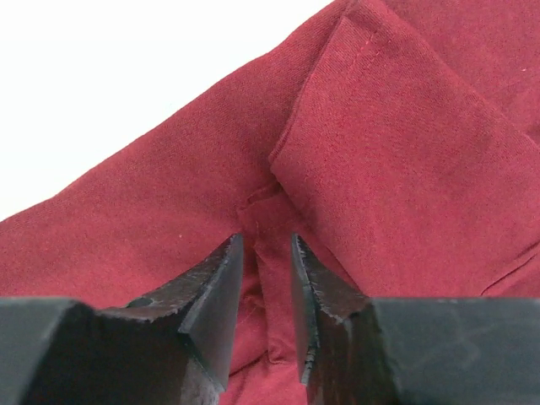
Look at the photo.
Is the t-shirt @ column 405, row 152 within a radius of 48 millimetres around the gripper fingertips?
no

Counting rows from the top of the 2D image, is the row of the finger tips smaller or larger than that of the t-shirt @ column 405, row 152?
larger

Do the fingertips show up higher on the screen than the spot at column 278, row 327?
yes

